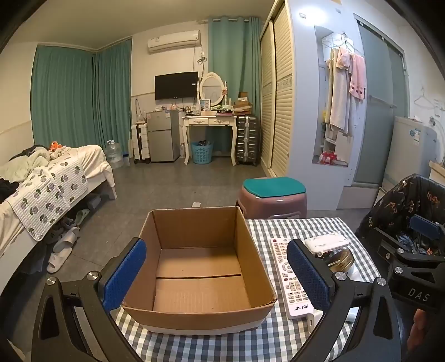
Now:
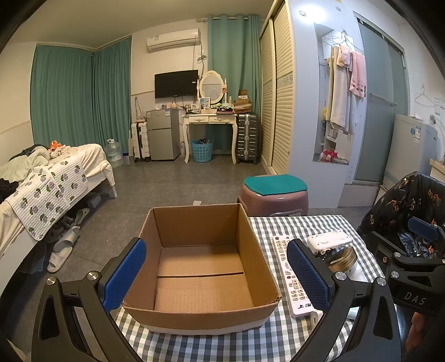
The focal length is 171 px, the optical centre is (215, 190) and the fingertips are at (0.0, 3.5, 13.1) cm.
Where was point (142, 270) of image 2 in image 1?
[141, 270]
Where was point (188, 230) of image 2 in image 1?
[187, 233]
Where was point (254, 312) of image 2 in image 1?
[251, 313]
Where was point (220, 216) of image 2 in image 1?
[219, 219]
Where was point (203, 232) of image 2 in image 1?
[202, 234]
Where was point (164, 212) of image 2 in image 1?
[163, 215]
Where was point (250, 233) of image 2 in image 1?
[248, 236]
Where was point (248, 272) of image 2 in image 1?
[246, 274]
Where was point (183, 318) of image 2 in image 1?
[181, 319]
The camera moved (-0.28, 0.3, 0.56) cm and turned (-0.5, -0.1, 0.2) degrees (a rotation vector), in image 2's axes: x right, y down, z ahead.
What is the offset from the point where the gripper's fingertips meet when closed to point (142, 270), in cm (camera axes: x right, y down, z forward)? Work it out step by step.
Same point in image 1: (141, 270)
Lens distortion: too large to triangulate
Depth by eye ≈ 23.6 cm
Right of the camera ≈ -11.9 cm
Down from the camera ≈ 12.7 cm
From the fingertips = (right, down, depth) − fingertips = (-11.9, 12.7, 23.6) − (0.0, 3.5, 13.1) = (-11.9, 9.2, 10.5) cm
Between the fingers? no
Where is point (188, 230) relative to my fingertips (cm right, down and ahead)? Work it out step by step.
Same point in image 1: (187, 233)
Lens distortion: small
Without the rotation = (187, 233) rotated by (0.5, 0.1, -0.2) degrees = (188, 232)
Shift in y = 232 − 230 = 2 px, too small to triangulate
Depth by eye ≈ 36.6 cm
Right of the camera ≈ -6.0 cm
Down from the camera ≈ 8.7 cm
From the fingertips = (right, down, depth) − fingertips = (-6.0, 8.7, 36.6) − (0.0, 3.5, 13.1) = (-6.0, 5.2, 23.5) cm
Between the fingers? no
